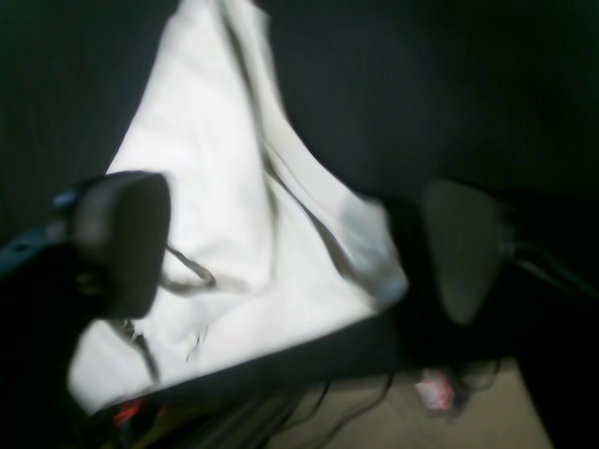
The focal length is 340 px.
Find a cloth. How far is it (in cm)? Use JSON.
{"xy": [274, 226], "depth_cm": 21.6}
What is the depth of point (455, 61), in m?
0.146
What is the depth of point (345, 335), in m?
0.207
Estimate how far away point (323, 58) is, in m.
0.180
